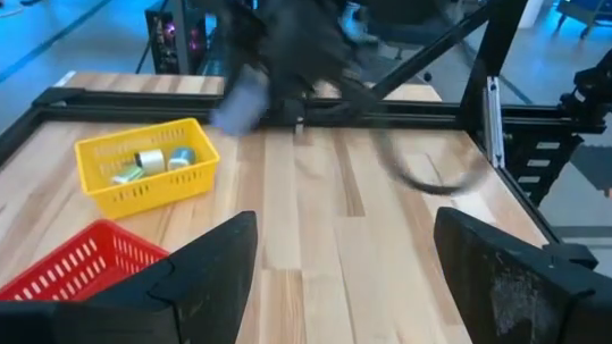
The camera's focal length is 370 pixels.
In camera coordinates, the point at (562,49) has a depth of 341 cm.
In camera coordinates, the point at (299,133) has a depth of 61 cm.
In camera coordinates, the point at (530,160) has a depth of 70 cm.
